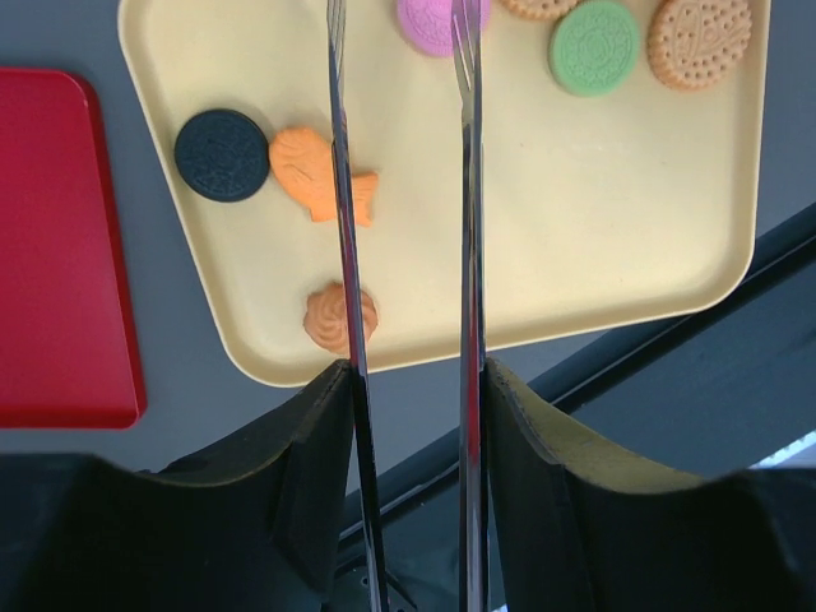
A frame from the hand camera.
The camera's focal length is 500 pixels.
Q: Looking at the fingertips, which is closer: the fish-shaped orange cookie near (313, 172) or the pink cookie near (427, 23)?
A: the fish-shaped orange cookie
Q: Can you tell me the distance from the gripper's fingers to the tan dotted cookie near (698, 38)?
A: 226 millimetres
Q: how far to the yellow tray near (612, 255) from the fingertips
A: 192 millimetres
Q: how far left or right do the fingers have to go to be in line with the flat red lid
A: left: 205 millimetres
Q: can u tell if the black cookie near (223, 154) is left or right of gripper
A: left
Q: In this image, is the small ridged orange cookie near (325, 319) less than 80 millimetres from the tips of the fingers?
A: no
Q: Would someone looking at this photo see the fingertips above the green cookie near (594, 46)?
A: no
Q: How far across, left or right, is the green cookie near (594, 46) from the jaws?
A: right: 87 millimetres
